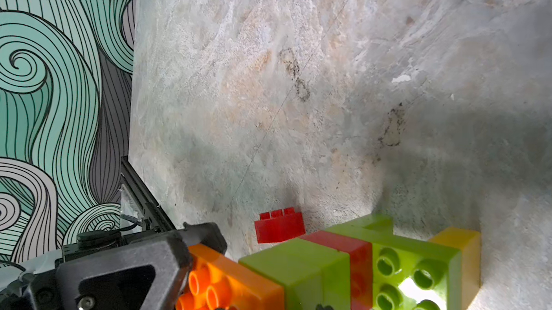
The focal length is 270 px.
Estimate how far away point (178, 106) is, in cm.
40.8
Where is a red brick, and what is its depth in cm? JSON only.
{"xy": [279, 227], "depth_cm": 22.4}
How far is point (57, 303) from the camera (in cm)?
14.4
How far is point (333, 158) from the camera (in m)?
0.20
